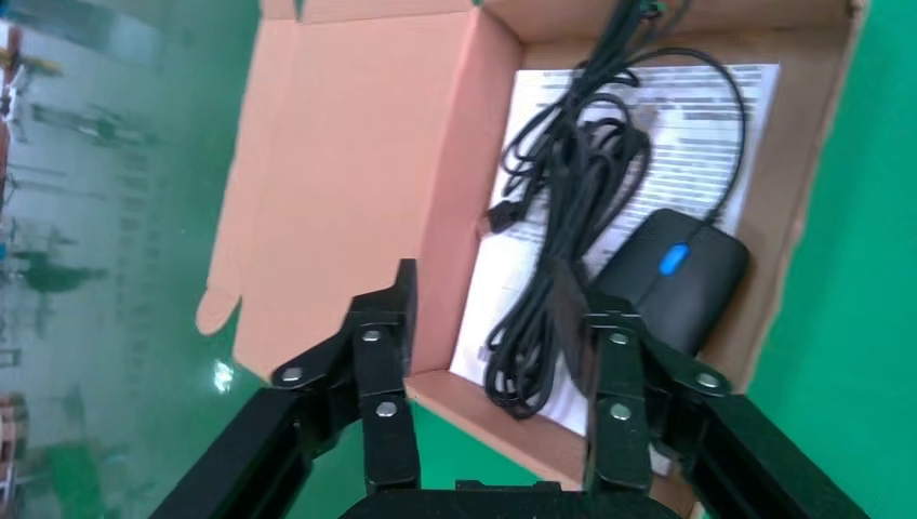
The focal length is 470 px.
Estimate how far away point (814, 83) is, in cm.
20.9
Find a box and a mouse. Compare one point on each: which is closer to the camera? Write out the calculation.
Box: pixel (376, 105), depth: about 31.1 cm
Mouse: pixel (676, 267), depth: about 22.0 cm
Compare the depths: 22.0 < 31.1
Answer: mouse
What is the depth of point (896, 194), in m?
0.194
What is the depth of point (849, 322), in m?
0.199
